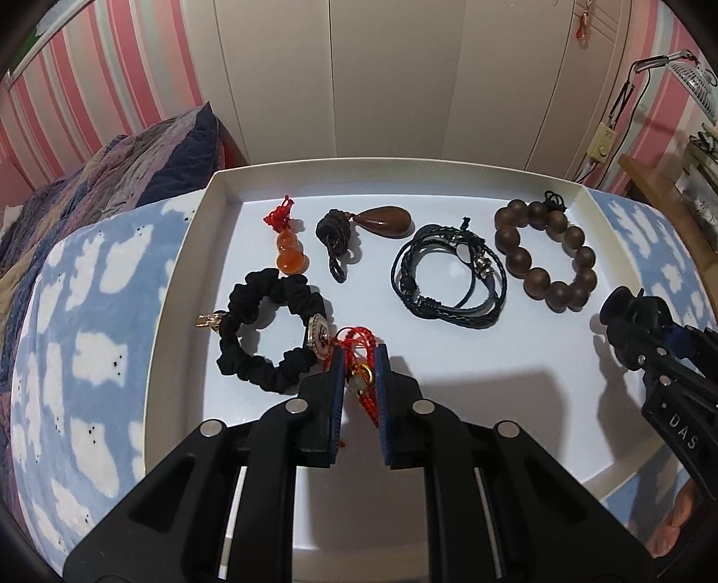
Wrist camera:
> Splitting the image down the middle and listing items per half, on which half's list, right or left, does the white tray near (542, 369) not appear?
left
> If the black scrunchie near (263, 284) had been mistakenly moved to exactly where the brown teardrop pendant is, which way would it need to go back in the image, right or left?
left
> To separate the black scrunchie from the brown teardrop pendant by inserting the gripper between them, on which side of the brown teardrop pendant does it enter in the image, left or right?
left
